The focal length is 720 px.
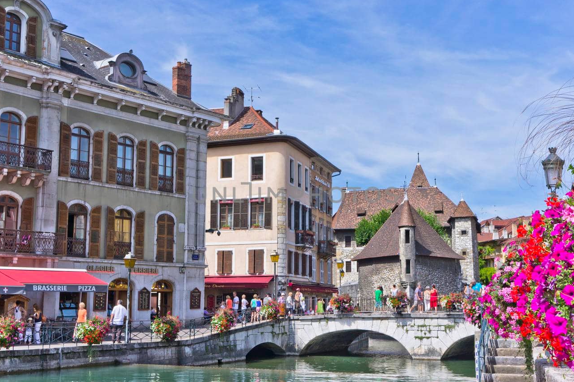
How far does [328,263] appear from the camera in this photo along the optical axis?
48432 millimetres

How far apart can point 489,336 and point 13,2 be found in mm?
20797

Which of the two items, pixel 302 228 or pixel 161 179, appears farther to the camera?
pixel 302 228

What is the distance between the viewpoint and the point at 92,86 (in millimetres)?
27614

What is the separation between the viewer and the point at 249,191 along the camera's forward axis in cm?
4055

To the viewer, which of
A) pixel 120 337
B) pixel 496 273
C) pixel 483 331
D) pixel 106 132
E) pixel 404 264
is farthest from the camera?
pixel 404 264

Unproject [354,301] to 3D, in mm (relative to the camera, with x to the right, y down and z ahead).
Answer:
(3570, 5825, 37891)

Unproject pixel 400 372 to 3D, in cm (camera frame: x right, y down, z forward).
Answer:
(398, 637, 2528)

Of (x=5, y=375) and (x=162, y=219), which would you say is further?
(x=162, y=219)

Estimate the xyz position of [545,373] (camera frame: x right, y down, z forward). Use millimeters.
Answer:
(2216, 1566, 6159)

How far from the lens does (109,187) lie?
28.3 metres

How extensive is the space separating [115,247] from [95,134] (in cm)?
445

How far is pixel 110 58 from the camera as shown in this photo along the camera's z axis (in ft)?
100

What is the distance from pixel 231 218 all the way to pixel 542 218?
36.4 m

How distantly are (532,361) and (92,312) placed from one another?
68.4 feet

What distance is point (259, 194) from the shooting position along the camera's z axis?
40.4 metres

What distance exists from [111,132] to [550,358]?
80.3ft

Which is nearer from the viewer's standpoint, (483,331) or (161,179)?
(483,331)

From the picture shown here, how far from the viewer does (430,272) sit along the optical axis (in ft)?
164

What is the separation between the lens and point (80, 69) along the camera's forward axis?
28968 mm

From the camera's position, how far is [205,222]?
3507 cm

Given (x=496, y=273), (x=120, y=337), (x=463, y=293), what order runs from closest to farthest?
1. (x=496, y=273)
2. (x=120, y=337)
3. (x=463, y=293)

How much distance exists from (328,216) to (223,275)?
11.6 metres
